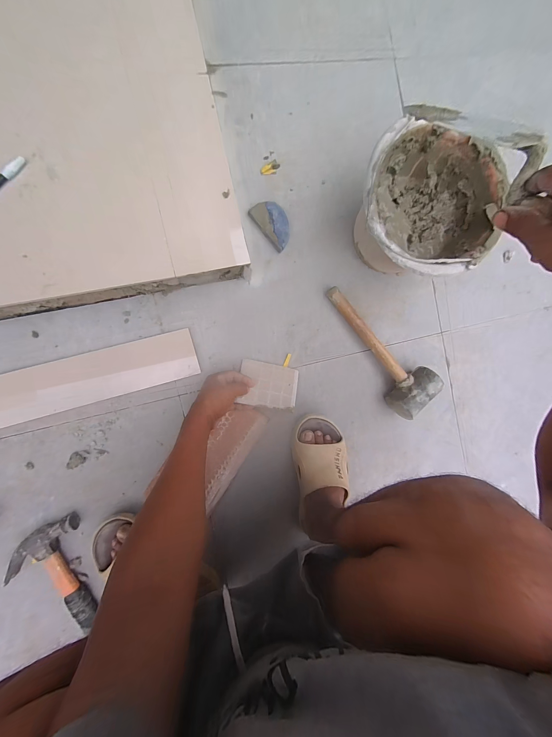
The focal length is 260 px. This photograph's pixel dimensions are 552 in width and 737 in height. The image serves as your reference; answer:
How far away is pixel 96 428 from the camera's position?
19.30 inches

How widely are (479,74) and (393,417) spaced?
30.34 inches

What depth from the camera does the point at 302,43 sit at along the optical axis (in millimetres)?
522

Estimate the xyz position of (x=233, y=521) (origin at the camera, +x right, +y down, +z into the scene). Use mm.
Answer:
(-85, 303, 521)

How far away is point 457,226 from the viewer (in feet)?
1.609

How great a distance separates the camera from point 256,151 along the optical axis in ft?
1.682

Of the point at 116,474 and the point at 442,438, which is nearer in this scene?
the point at 116,474

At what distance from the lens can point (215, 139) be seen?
1.355ft

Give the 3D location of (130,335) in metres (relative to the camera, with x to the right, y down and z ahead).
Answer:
(-0.274, -0.062, 0.493)

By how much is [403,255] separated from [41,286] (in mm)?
543

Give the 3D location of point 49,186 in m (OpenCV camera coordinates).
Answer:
(-0.328, -0.263, 0.380)

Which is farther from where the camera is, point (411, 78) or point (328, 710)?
point (411, 78)

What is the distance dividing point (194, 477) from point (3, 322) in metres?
0.441

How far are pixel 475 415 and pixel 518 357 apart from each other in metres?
0.171

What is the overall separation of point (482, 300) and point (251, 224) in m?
0.562

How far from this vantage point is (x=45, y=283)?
1.250 feet

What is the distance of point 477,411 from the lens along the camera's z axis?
632 millimetres

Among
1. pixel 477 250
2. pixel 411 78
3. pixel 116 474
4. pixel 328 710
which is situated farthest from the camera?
pixel 411 78

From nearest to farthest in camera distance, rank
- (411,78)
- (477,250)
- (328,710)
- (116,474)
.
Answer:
(328,710) < (477,250) < (116,474) < (411,78)

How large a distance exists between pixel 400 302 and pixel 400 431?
0.293 metres

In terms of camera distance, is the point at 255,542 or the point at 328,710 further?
the point at 255,542

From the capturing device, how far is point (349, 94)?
544 millimetres

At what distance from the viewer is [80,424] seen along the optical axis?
0.483 m
